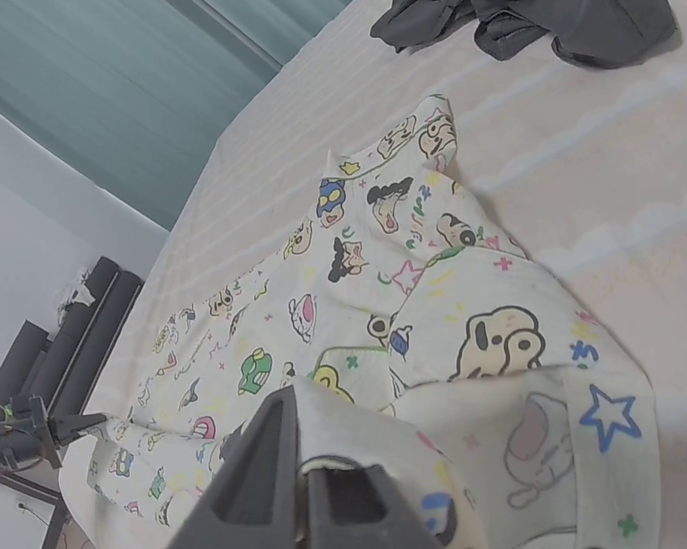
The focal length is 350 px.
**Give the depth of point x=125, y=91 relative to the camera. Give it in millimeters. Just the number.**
1528

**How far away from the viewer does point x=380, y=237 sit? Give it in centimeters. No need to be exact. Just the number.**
26

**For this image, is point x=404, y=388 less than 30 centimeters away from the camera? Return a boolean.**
True

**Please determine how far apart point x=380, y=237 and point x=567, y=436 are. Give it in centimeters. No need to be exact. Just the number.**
18

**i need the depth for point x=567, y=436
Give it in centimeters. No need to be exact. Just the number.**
12

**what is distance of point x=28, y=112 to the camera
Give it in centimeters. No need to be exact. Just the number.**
156

